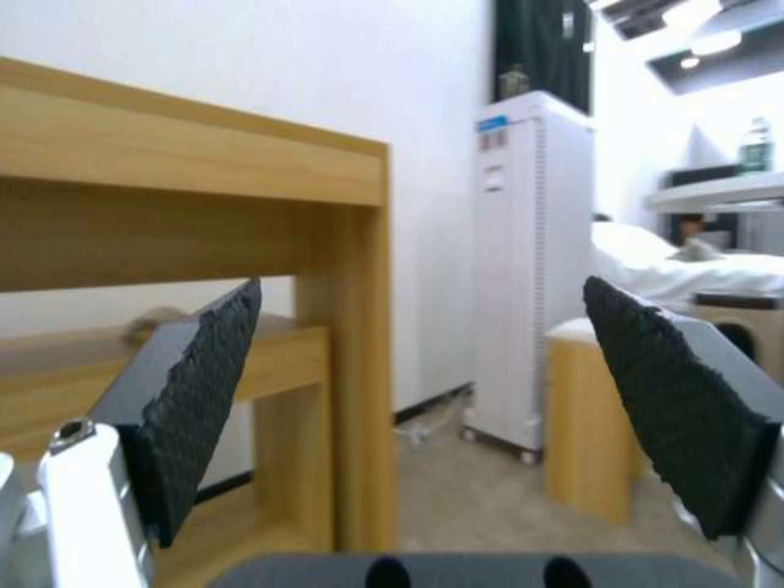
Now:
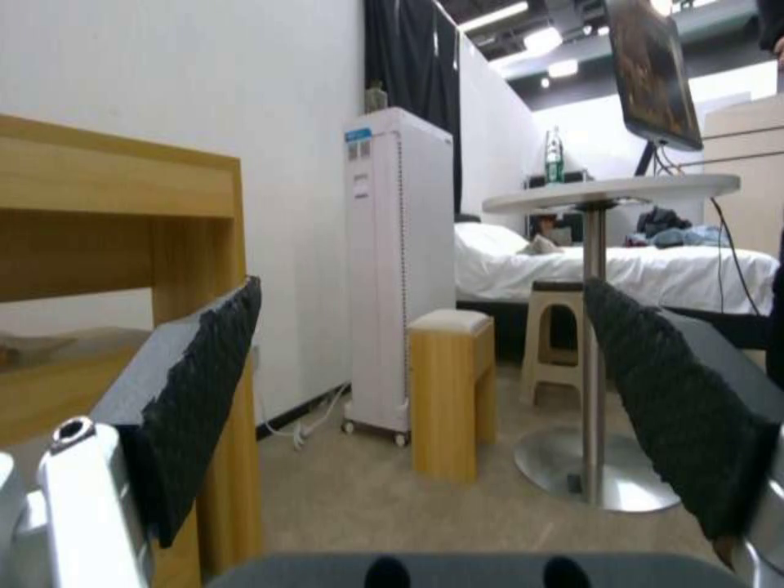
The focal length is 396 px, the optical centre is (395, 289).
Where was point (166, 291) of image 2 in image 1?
[310, 280]
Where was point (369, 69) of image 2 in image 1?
[499, 55]
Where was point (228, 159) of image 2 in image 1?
[378, 144]
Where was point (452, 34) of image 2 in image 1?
[584, 13]
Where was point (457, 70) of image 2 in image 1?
[589, 53]
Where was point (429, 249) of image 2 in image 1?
[568, 249]
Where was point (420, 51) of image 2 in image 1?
[550, 34]
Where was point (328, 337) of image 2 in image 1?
[446, 337]
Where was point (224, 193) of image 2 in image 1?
[373, 180]
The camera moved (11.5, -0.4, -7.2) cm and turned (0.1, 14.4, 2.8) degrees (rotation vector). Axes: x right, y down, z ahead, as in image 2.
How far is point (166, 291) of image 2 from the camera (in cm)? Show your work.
In image 1: (310, 280)
Lens distortion: small
With the camera's turn undone = (310, 280) rotated by (-0.1, -14.4, -2.8) degrees = (197, 287)
Parallax in x = 197 - 166 = 31 px
Pixels from centre = 197 - 395 = -198 px
Depth = (focal length × move right - pixels from centre × move ahead) / parallax = (396 × 11.5 - (-198) × (-7.2)) / 31 = (4554 - 1425.6) / 31 = 3128.4 / 31 = 100.9 cm
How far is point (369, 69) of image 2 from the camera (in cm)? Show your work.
In image 1: (499, 55)
Lens distortion: small, but non-square pixels can throw off triangulation
Depth by eye ≈ 244.1 cm
